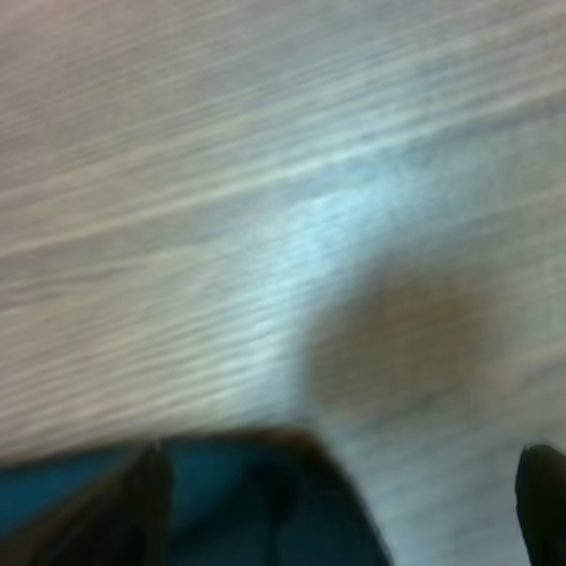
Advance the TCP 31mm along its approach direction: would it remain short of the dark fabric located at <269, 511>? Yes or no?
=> Yes
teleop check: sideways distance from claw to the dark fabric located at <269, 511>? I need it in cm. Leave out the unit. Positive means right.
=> -2.7
